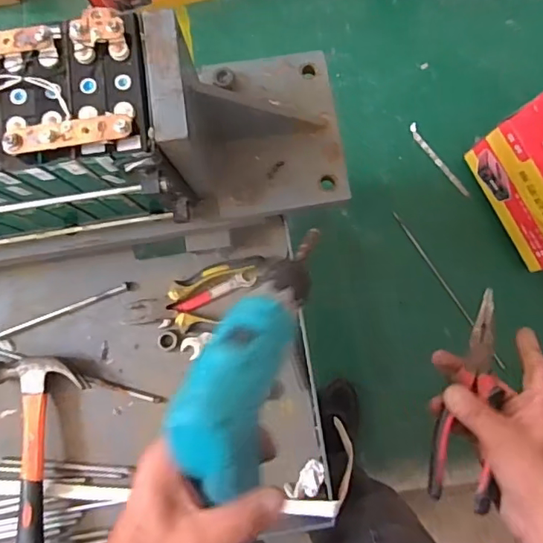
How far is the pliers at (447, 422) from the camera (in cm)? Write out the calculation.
Edge pixels: (494, 297), (475, 511)
True size across the line of sight ≈ 19.7 cm
Size in pixels = sqrt((494 - 475)^2 + (511 - 297)^2) = 215 px
Focal length ≈ 510 px
Depth = focal length * true size / size in pixels = 510 * 19.7 / 215 = 46.7 cm
